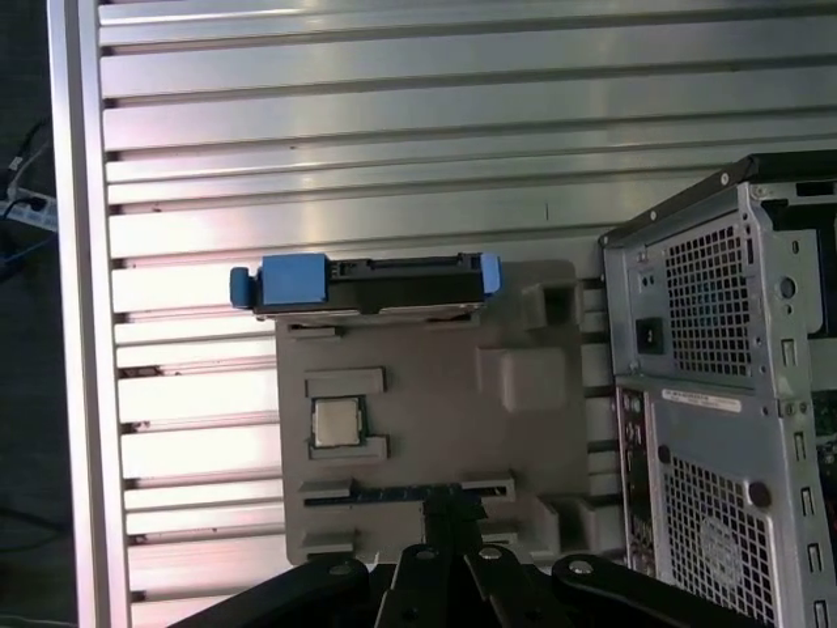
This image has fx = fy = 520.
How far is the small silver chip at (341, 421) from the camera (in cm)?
35.4
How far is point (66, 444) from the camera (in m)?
1.19
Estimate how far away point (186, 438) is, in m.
0.37
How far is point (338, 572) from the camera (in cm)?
10.8
